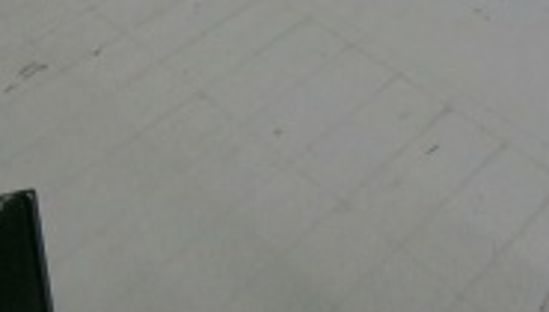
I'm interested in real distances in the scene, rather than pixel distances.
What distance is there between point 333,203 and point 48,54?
0.354ft

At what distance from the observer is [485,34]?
0.211m

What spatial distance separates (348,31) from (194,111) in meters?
0.059

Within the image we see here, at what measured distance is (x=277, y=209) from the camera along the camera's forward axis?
0.559ft

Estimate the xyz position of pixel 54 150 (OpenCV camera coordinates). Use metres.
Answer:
(-0.063, -0.002, 0.186)

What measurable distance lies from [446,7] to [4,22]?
0.150 metres

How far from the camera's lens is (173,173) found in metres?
0.179

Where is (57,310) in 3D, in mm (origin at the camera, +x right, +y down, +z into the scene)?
(-52, 37, 154)

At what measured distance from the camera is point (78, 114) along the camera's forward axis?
19.5 cm

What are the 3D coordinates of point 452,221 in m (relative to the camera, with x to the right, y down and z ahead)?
(0.046, 0.017, 0.166)

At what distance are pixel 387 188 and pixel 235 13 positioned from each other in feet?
0.283

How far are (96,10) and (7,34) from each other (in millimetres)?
30

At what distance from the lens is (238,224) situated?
168 mm

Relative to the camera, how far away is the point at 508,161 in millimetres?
178

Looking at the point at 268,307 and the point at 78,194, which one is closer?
the point at 268,307

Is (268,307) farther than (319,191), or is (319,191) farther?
(319,191)

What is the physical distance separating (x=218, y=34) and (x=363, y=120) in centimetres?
5.9

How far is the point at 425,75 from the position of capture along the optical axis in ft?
0.655

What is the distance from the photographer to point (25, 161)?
0.603 ft

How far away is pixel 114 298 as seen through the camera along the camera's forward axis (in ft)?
0.512
